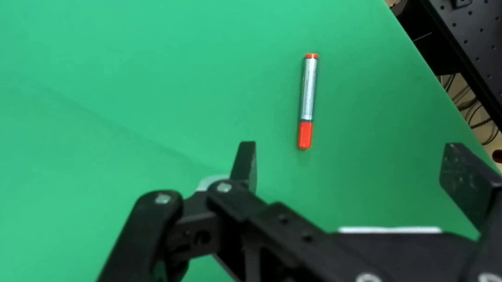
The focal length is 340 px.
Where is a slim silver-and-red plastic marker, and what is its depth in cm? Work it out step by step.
Pixel: (308, 93)
Opposite edges: (304, 149), (311, 53)
Size in pixels = √((311 - 304)² + (149 - 53)²) = 96 px
Real size ≈ 13.1 cm
Distance from the camera = focal length × real size / size in pixels = 340 × 13.1 / 96 = 46.4 cm
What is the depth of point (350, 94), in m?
0.48
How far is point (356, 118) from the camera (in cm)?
48.3
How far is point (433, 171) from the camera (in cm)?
49.3
